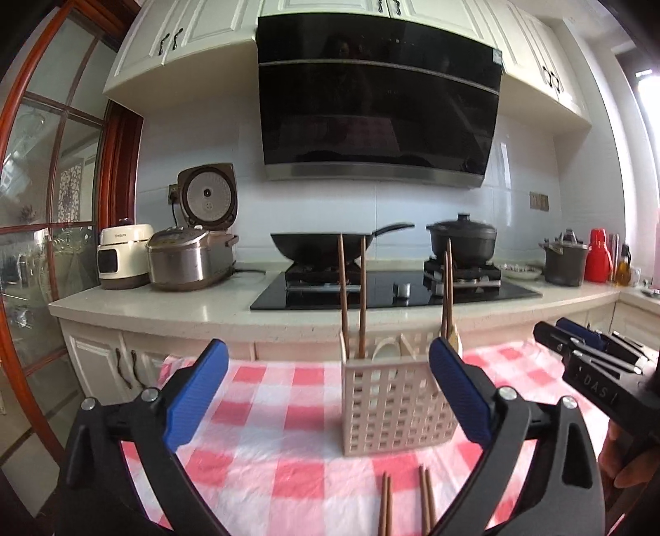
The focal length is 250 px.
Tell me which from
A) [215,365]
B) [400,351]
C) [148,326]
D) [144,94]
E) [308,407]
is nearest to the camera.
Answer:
[215,365]

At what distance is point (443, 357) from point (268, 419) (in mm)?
310

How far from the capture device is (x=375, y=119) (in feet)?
2.501

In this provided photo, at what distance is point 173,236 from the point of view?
64.0 cm

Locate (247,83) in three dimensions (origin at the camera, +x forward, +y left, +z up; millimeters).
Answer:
(827, 346, 800)

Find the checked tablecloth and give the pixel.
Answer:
(264, 412)

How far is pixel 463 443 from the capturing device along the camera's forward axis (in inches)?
9.48

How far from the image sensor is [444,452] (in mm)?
235

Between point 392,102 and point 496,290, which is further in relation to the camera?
point 392,102

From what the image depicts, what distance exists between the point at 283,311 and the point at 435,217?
81.6 cm

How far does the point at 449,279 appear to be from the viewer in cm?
29.9

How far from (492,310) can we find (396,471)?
418mm

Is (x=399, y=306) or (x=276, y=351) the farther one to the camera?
(x=399, y=306)

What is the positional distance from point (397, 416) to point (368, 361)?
0.266ft

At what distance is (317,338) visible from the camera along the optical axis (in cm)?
46.0

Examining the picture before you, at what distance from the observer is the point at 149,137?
91.2cm

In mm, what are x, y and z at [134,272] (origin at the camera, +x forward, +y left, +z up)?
(693, 672, -5)

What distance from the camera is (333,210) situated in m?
1.010

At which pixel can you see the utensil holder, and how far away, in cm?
(392, 400), 23.1 cm
